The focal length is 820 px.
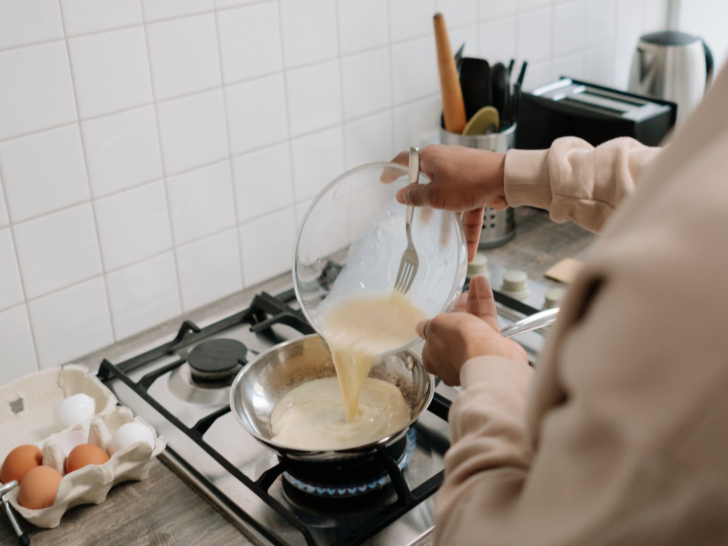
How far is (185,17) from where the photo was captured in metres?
1.20

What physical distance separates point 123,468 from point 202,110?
0.56 metres

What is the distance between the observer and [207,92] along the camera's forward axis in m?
1.25

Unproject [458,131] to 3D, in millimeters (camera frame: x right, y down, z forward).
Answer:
(171, -255, 1478)

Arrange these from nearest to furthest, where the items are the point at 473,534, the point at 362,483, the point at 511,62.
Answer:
the point at 473,534 → the point at 362,483 → the point at 511,62

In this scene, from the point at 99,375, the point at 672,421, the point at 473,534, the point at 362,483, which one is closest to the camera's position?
the point at 672,421

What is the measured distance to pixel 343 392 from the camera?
101 centimetres

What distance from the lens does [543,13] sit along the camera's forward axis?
1700mm

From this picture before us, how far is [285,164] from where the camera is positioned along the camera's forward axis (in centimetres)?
139

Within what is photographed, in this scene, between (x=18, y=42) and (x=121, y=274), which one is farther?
(x=121, y=274)

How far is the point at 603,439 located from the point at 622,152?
0.58 metres

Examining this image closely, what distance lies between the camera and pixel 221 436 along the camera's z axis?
1081mm

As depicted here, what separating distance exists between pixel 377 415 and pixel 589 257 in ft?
2.16

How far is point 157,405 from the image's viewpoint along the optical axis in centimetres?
111

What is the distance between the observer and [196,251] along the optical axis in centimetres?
134

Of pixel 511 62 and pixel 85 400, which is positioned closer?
pixel 85 400

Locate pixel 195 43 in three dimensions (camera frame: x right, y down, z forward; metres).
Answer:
(-0.25, -0.34, 1.22)

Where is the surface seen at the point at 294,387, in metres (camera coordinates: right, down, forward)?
(-0.09, 0.16, 1.13)

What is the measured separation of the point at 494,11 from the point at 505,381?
113 cm

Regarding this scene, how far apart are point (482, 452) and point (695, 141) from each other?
263mm

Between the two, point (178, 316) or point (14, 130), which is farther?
point (178, 316)

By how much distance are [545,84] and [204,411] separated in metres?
1.07

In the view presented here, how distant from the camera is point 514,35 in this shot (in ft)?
5.47
